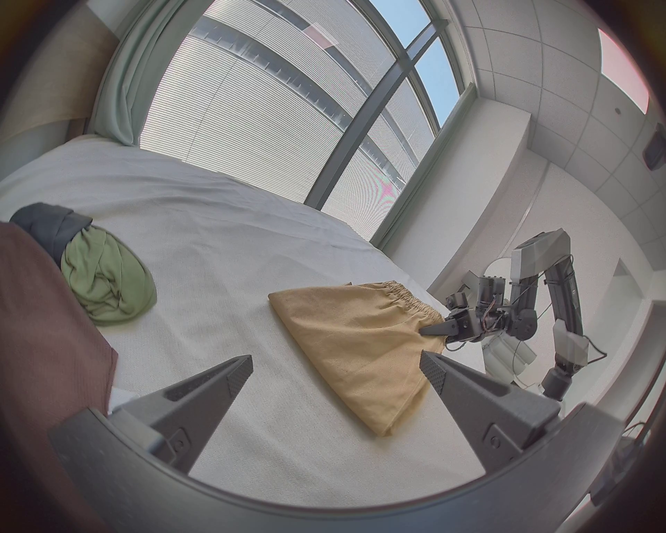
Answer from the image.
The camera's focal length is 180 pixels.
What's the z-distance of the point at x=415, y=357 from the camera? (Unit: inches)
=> About 9.2 in.
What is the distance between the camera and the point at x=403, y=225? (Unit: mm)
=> That's 2033 mm.
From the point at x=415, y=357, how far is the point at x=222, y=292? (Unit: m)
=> Estimated: 0.296 m.
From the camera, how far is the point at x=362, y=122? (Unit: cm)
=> 118.5 cm or so.
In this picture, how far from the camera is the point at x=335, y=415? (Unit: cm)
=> Around 17.1 cm.
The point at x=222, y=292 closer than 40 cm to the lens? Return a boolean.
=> true
